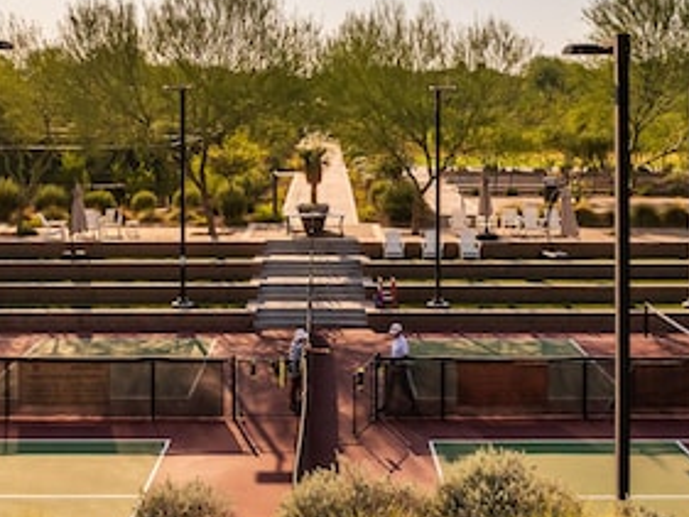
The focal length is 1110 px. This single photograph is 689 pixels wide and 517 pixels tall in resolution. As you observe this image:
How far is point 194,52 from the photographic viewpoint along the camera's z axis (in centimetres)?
3967

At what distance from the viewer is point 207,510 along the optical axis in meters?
11.7

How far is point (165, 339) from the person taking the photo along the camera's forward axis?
88.8 feet

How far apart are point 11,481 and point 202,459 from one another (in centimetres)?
294

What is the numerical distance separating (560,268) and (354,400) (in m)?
14.7

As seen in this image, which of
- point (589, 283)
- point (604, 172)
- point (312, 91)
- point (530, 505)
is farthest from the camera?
point (604, 172)

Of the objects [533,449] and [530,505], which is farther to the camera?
[533,449]

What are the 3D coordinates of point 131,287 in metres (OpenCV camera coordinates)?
(-5.91, 0.81, 30.68)

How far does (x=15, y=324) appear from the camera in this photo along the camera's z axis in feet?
92.6

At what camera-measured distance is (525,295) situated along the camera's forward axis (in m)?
30.8

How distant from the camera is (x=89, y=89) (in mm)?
41272

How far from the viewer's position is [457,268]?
1312 inches

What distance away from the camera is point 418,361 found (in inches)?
776

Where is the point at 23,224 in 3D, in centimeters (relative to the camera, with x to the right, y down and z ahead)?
(-1125, -120, 3868)

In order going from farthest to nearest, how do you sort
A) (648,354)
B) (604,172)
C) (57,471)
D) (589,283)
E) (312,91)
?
(604,172) → (312,91) → (589,283) → (648,354) → (57,471)

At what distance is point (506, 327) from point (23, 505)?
15.9 metres

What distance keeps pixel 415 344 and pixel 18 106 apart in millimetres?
28114

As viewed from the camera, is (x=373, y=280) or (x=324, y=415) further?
(x=373, y=280)

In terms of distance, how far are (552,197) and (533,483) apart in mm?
30542

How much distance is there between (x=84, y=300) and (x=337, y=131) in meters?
14.9

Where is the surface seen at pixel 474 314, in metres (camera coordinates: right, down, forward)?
(3.34, 1.45, 28.63)

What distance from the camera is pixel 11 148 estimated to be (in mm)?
50569

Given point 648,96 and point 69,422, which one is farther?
point 648,96
